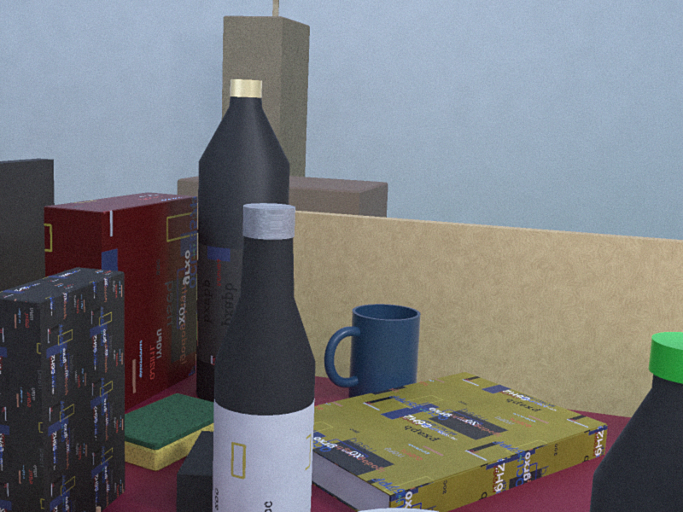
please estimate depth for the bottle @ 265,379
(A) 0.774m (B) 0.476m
B
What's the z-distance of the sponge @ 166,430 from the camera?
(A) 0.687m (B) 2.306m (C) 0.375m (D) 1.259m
A
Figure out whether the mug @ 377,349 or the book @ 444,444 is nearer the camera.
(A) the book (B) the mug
A
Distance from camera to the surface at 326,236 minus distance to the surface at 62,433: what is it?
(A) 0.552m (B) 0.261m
A
